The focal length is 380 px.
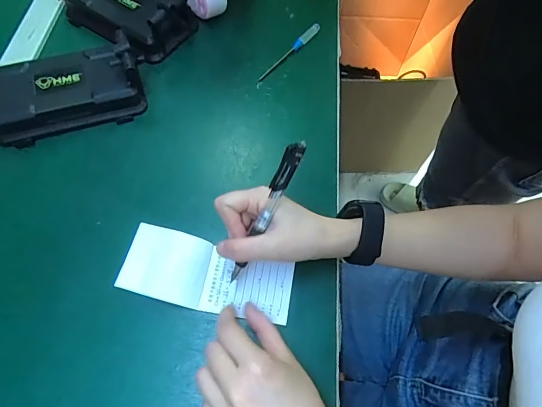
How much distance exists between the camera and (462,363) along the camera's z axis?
40.4 centimetres

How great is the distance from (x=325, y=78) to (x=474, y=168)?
0.798ft

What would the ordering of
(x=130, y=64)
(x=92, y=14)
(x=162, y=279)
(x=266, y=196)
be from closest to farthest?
(x=266, y=196)
(x=162, y=279)
(x=130, y=64)
(x=92, y=14)

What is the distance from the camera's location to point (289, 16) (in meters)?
0.550

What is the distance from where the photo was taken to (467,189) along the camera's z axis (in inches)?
22.74

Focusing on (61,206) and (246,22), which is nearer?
(61,206)

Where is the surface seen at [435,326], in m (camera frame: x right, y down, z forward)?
(0.169, 0.126, 0.385)

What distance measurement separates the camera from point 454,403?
1.253 ft

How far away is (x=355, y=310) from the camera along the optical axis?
53.2cm

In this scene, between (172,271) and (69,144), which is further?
(69,144)

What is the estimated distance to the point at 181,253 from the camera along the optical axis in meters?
0.379

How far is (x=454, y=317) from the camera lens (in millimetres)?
391

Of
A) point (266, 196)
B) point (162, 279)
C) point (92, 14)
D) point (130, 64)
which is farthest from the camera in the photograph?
point (92, 14)

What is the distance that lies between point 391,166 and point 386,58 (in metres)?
0.401

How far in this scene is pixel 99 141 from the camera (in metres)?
0.445

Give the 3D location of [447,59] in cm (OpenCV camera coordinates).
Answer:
(50.3, -41.1, 107.0)

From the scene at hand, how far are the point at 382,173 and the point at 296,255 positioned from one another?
37.80 inches

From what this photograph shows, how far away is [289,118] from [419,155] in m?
0.796

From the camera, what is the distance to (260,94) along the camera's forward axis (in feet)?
1.579

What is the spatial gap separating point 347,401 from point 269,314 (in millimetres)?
238

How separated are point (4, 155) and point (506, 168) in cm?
60.4

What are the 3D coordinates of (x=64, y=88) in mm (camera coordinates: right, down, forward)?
(-240, -134, 435)

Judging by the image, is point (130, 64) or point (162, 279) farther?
point (130, 64)
